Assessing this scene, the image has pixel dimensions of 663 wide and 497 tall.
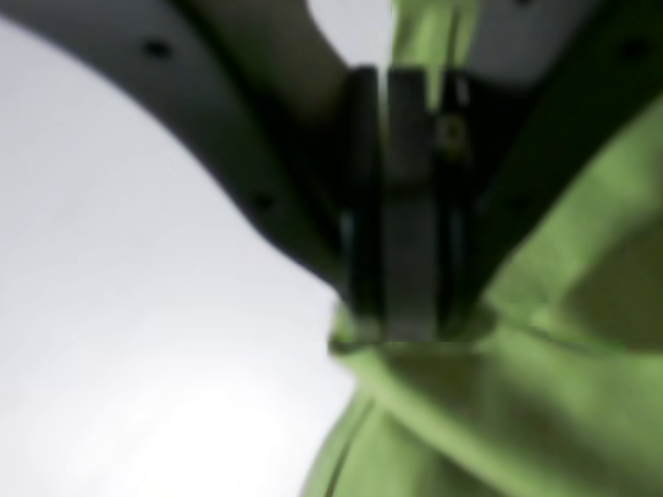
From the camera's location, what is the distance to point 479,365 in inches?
5.51

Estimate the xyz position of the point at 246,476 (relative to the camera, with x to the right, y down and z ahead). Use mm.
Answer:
(-22, 58, 171)

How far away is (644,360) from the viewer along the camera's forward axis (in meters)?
0.125

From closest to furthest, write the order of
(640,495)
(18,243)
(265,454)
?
(640,495), (265,454), (18,243)

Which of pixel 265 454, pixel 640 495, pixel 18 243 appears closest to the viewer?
pixel 640 495

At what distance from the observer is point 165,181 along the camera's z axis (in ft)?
0.727

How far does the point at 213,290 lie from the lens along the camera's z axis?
0.196 metres

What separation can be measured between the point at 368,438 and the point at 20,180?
185 mm

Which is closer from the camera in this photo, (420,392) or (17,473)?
(420,392)

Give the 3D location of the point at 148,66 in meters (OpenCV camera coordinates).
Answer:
(-0.017, -0.017, 0.062)

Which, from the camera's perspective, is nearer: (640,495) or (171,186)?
(640,495)

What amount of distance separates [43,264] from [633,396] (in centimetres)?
19.8

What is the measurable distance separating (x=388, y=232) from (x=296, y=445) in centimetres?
9.1

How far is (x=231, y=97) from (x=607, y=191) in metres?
0.102

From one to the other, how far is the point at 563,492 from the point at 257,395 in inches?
3.30

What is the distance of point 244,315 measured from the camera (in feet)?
0.613

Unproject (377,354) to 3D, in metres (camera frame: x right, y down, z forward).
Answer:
(0.011, 0.024, 0.149)

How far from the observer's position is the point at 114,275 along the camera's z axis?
0.721ft

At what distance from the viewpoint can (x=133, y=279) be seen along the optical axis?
214mm

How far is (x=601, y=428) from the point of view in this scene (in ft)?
0.414

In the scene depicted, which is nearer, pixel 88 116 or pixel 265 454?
pixel 265 454

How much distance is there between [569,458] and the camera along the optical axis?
0.412ft

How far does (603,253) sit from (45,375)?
177 millimetres
